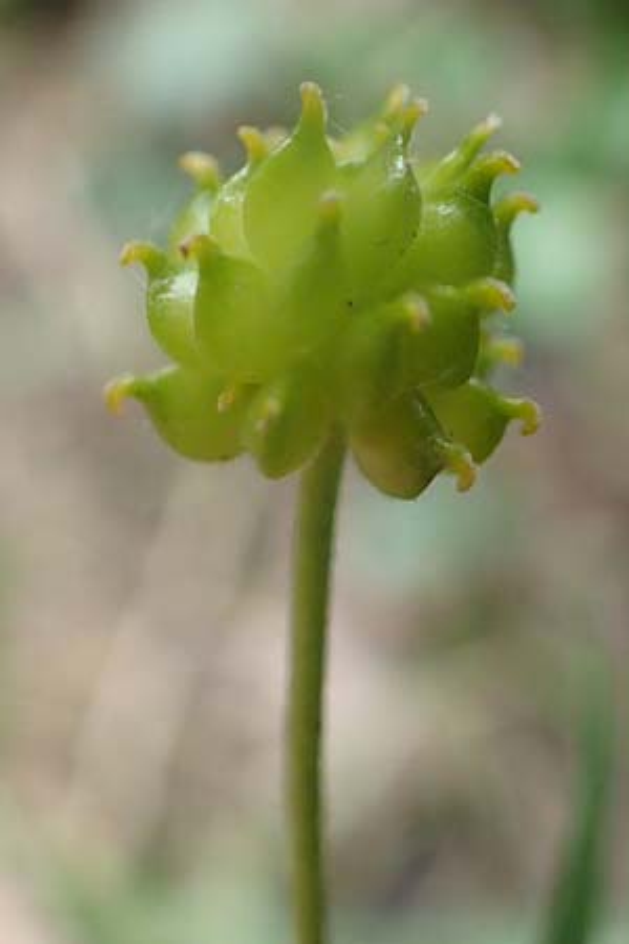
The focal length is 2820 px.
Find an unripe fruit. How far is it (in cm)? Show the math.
Pixel: (338, 301)
Edge pixels: (112, 405), (535, 204)
Span in the image = sqrt((535 - 112)^2 + (405 - 204)^2) = 468 px
Real span: about 1.0 cm
Distance = focal length * real span / span in the image = 2820 * 1.0 / 468 = 6.0 cm
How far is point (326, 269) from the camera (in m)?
0.059
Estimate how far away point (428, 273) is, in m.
0.060
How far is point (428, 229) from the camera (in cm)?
6.1
